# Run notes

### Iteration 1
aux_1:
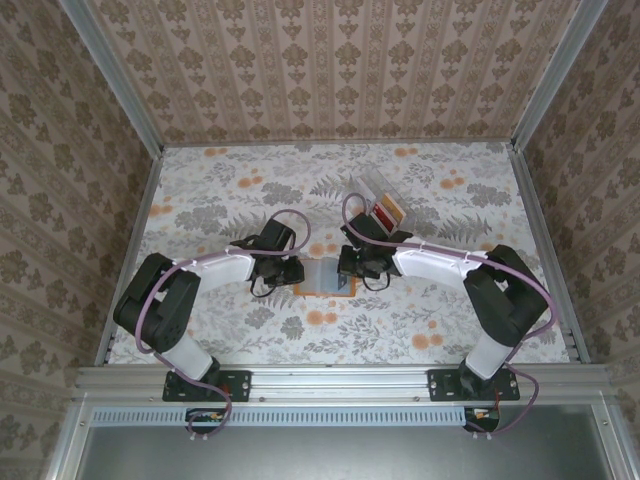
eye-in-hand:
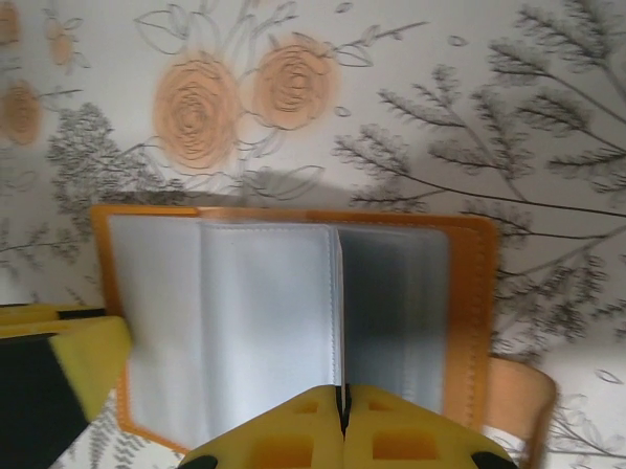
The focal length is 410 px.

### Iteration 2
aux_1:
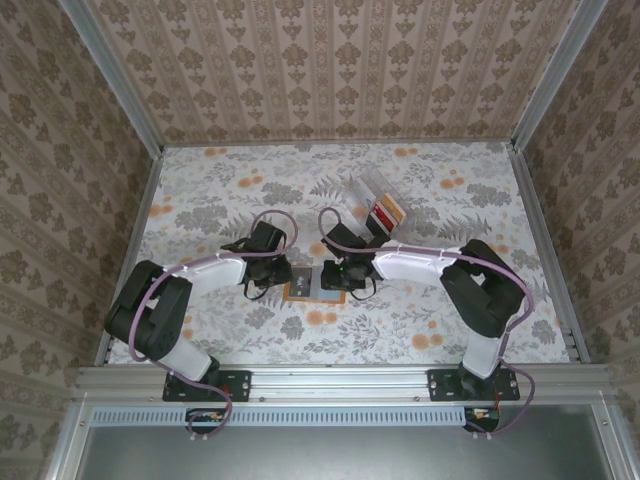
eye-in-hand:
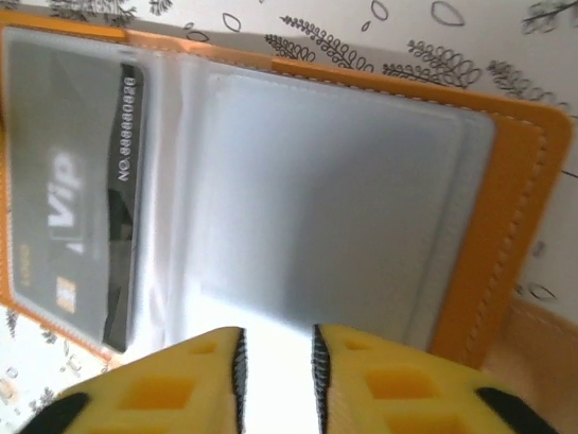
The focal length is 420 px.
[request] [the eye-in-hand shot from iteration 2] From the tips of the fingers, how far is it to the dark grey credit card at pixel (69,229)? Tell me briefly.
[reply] 7.5 centimeters, roughly.
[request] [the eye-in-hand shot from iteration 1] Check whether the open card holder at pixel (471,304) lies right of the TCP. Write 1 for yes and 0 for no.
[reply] 1
